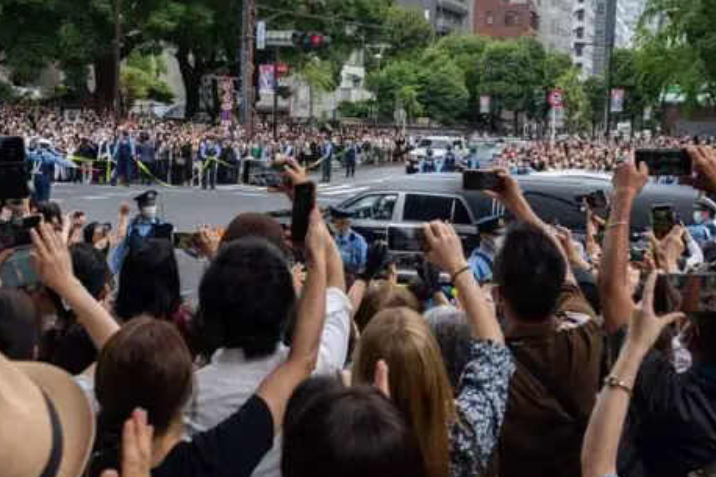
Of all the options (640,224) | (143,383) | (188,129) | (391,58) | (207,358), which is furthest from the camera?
(391,58)

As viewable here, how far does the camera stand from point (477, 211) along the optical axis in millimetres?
13588

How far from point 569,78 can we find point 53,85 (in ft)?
129

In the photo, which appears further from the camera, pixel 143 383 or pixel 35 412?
pixel 143 383

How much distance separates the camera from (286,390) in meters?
2.62

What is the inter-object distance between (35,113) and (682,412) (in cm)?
3842

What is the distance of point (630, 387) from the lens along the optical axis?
2416 millimetres

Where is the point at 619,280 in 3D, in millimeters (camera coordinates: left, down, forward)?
(-863, 140, 3206)

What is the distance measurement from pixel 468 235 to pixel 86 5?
2703 cm

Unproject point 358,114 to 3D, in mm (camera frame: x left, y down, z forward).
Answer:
(-70, -9169, 72681)

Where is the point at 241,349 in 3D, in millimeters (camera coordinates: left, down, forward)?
(346, 330, 2990)

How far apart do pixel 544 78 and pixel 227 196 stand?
52120 millimetres

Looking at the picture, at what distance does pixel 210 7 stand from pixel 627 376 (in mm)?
37244

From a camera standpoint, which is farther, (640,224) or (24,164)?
(640,224)

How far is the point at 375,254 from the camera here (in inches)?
379

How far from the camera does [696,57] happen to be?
34312 mm

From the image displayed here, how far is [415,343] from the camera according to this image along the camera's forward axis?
2.60 meters

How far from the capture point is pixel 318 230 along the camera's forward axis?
320cm

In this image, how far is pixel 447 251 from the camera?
300 centimetres

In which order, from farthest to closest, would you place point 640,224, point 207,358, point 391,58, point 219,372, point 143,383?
point 391,58 → point 640,224 → point 207,358 → point 219,372 → point 143,383

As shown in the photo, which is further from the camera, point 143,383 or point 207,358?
point 207,358

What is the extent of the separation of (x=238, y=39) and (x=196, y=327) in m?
38.3

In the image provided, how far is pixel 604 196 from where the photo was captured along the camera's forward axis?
12.4 meters
